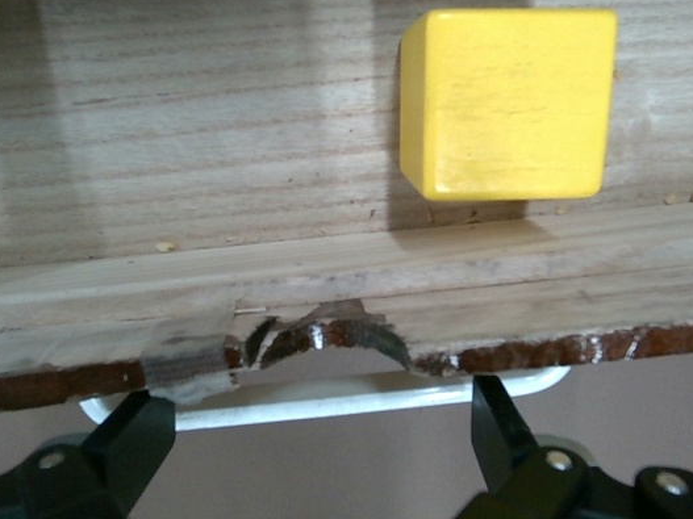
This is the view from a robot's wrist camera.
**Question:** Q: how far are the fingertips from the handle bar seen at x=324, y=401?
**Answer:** 3.0 centimetres

